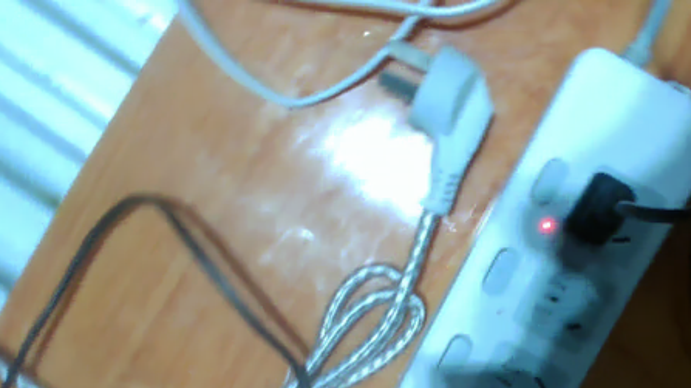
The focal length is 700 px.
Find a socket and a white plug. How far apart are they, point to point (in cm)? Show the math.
Socket: pixel (543, 285), depth: about 29.7 cm
White plug: pixel (450, 116), depth: about 28.9 cm
Gap in the image plane: about 8.0 cm
Depth gap = 29.7 - 28.9 = 0.8 cm
Straight-line distance = sqrt(gap in the image plane^2 + depth gap^2) = sqrt(8.0^2 + 0.8^2) = 8.0 cm
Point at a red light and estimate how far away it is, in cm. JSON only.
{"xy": [548, 224], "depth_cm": 29.3}
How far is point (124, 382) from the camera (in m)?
0.337
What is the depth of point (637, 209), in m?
0.233
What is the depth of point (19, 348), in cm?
33.5
